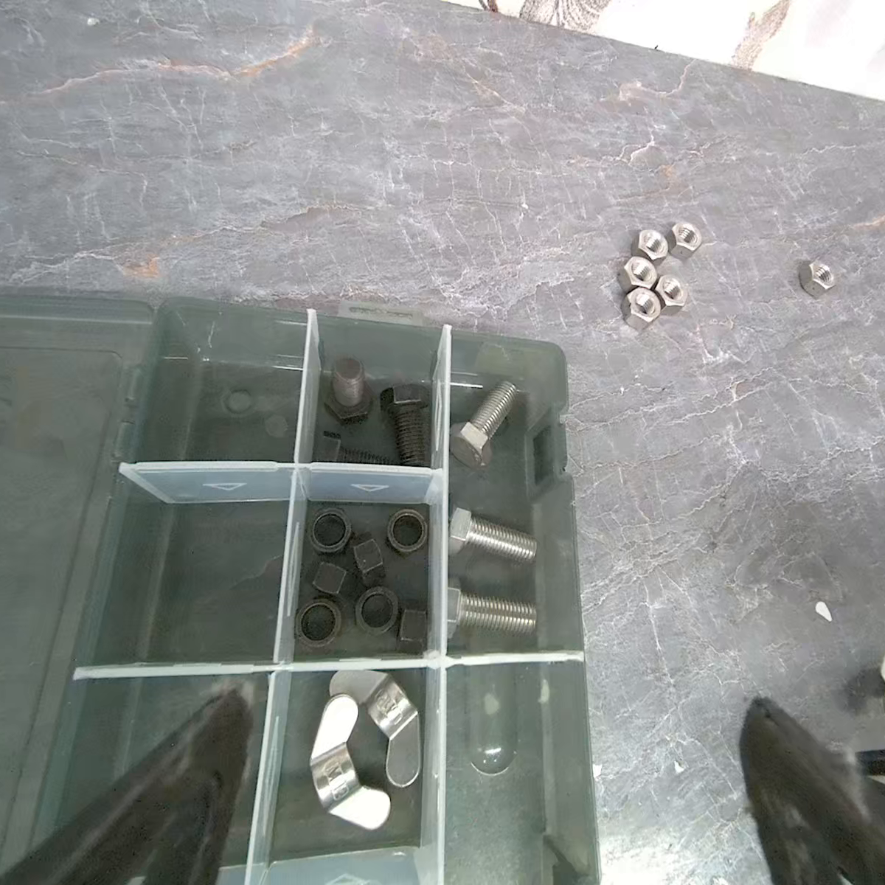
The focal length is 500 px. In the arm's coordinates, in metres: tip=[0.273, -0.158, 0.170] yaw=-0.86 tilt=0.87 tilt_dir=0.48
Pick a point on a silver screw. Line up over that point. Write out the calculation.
Silver screw: at (504, 542)
Where the gripper would land: (401, 674)
Error right in the picture ~ 0.048 m
Error up in the picture ~ 0.059 m
Picture right, in the arm's axes = (cos(yaw), sin(yaw)) = (cos(-0.86), sin(-0.86)) = (0.652, -0.758)
Picture up, in the arm's axes = (-sin(yaw), cos(yaw)) = (0.758, 0.652)
Move = error right * picture right + error up * picture up = 0.048 * (0.652, -0.758) + 0.059 * (0.758, 0.652) = (0.076, 0.002) m
Target = tip + move = (0.273, -0.158) + (0.076, 0.002) = (0.349, -0.156) m
Length of the move = sqrt(0.076**2 + 0.002**2) = 0.076 m
Already lined up (within 0.02 m)? 0.076 >= 0.02, so no
